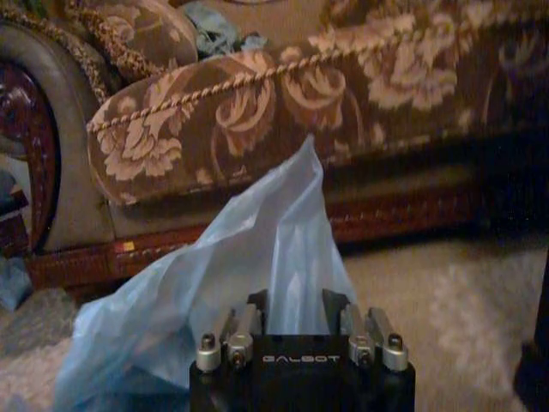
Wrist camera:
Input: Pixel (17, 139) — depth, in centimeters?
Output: The depth is 69.3 cm.
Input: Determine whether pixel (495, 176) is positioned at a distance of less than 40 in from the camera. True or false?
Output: true
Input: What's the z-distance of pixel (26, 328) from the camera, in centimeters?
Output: Pixel (26, 328) sits about 82.3 cm away.
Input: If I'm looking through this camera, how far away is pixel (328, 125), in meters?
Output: 0.605 m.
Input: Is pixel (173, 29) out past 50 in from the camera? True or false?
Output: false
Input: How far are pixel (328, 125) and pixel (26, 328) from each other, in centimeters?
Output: They're about 97.2 cm apart.
